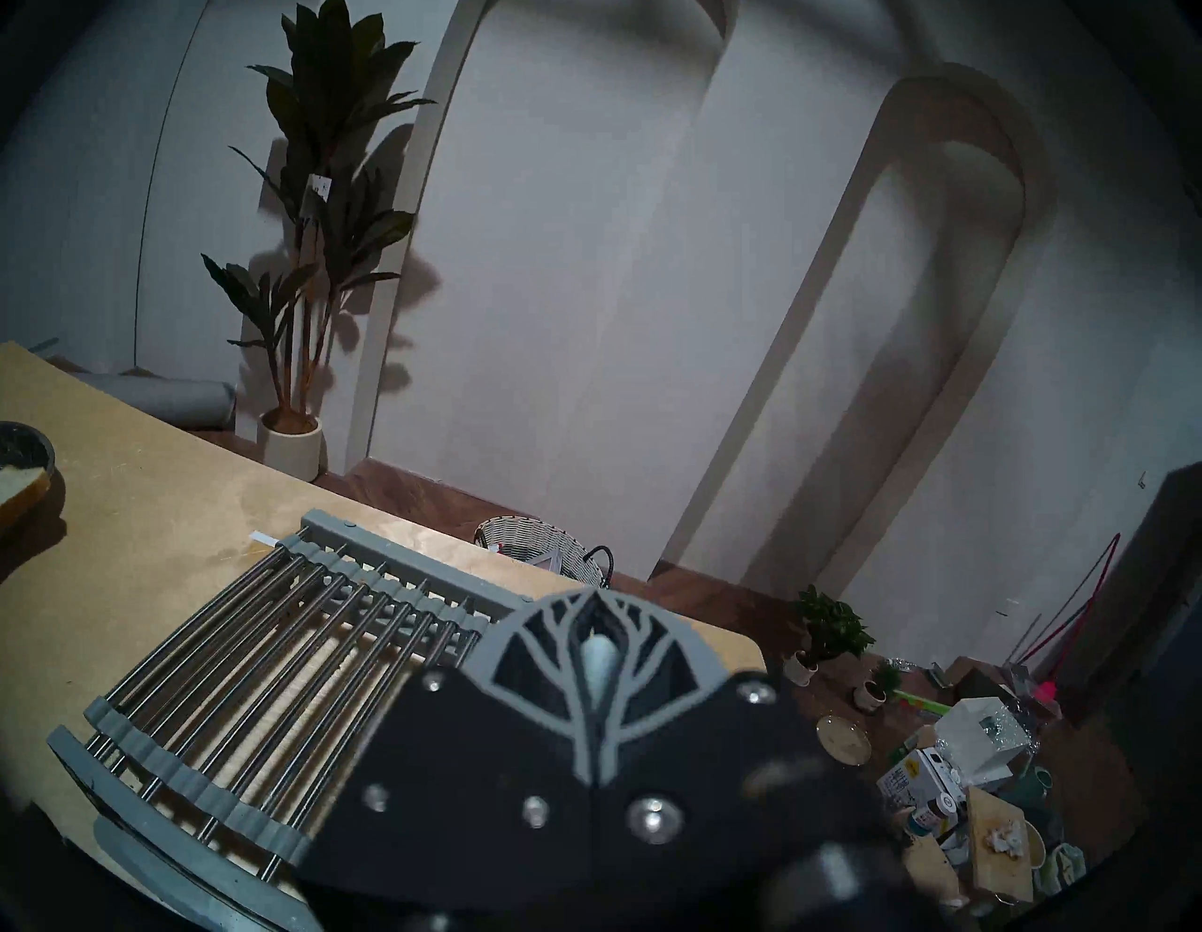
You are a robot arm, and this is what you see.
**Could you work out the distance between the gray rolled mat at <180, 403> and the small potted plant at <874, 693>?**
around 287.7 centimeters

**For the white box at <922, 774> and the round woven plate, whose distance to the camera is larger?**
the round woven plate

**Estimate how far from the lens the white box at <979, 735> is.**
around 115.6 centimeters

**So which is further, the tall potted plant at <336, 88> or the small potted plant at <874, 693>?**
the small potted plant

